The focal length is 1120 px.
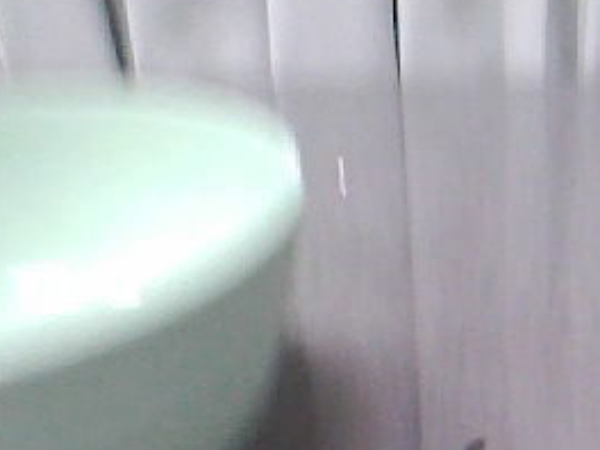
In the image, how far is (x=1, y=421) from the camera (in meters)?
0.244

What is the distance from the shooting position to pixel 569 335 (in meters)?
0.422

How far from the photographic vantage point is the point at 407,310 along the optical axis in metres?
0.456

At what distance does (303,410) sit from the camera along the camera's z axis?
0.392 metres

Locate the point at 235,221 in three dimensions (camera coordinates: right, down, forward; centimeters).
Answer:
(-2.1, -0.1, 37.0)

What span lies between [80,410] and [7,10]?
24.63 inches

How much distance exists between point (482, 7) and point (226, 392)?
0.543m

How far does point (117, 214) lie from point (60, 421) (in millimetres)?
163

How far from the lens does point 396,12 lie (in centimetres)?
78.4

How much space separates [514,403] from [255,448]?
0.296 ft

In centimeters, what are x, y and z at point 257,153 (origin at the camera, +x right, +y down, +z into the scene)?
(-1.3, -2.2, 35.4)

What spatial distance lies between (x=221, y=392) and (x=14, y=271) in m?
0.154

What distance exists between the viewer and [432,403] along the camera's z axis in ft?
1.270

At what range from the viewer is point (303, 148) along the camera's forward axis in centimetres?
65.9

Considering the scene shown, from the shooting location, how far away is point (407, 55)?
2.593 ft

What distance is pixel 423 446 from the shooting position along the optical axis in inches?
14.27

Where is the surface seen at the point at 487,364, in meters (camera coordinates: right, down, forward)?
(0.069, 0.052, 0.408)

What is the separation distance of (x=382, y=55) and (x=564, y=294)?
0.373m
